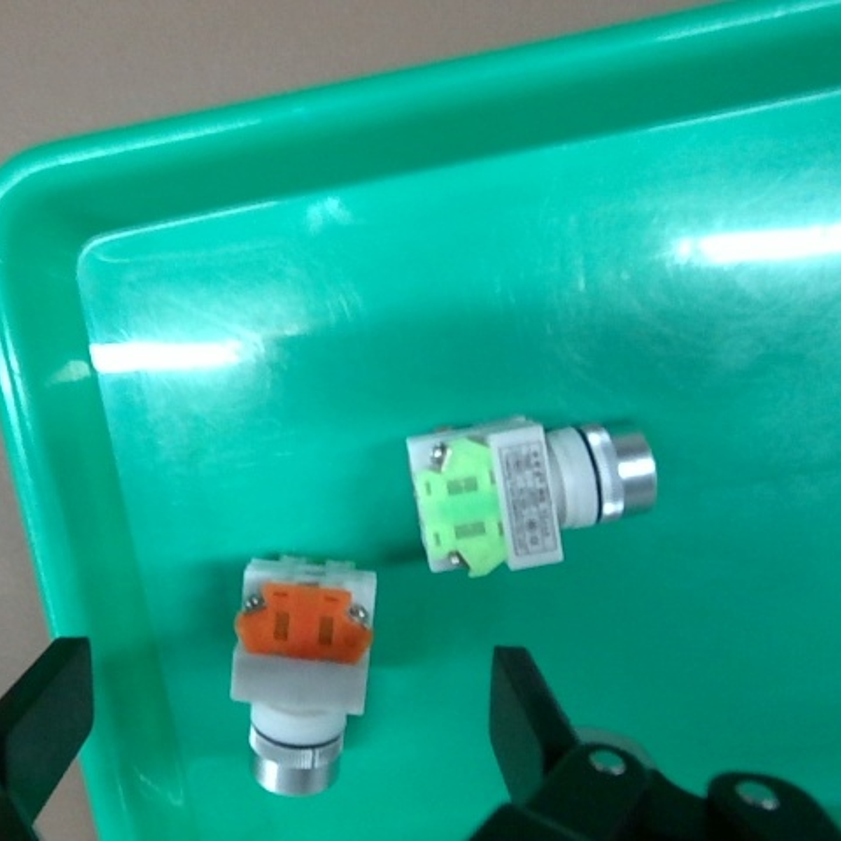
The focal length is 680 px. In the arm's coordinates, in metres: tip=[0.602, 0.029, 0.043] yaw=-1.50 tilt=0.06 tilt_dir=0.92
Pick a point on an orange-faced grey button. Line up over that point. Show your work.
Orange-faced grey button: pixel (298, 657)
Spot straight below the gripper: (299, 657)
Offset right in the image ≈ 0.000 m
Offset up in the image ≈ 0.000 m
Image right, in the arm's axes = (cos(yaw), sin(yaw)) = (cos(-1.50), sin(-1.50)) = (0.071, -0.997)
Image up, in the arm's axes = (-sin(yaw), cos(yaw)) = (0.997, 0.071)
Move = offset right * image right + offset up * image up = 0.000 * (0.071, -0.997) + 0.000 * (0.997, 0.071) = (0.000, 0.000) m
Goal = tip + move = (0.602, 0.029) + (0.000, 0.000) = (0.602, 0.029) m
Length of the move = sqrt(0.000^2 + 0.000^2) = 0.000 m
Lined up before the move (within 0.02 m)? 0.000 < 0.02, so yes
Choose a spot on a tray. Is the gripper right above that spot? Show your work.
Tray: pixel (522, 657)
Spot straight below the gripper: (299, 657)
Offset right in the image ≈ 0.051 m
Offset up in the image ≈ 0.014 m
Image right, in the arm's axes = (cos(yaw), sin(yaw)) = (cos(-1.50), sin(-1.50)) = (0.071, -0.997)
Image up, in the arm's axes = (-sin(yaw), cos(yaw)) = (0.997, 0.071)
Move = offset right * image right + offset up * image up = 0.051 * (0.071, -0.997) + 0.014 * (0.997, 0.071) = (0.018, -0.050) m
Goal = tip + move = (0.602, 0.029) + (0.018, -0.050) = (0.620, -0.021) m
Length of the move = sqrt(0.018^2 + (-0.050)^2) = 0.053 m
Lined up (within 0.02 m)? 0.053 >= 0.02, so no
